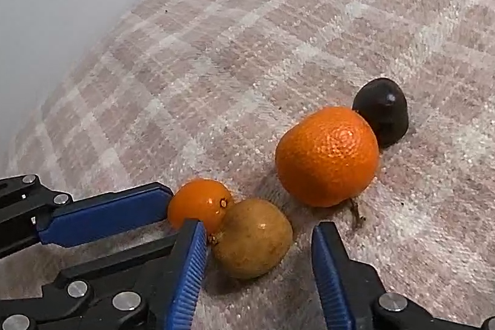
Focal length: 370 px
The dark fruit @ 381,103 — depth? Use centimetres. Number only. 13.3
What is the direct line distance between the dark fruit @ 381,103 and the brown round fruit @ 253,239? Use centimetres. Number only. 6.8
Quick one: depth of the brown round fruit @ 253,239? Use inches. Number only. 4.7
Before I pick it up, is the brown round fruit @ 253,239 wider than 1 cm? yes
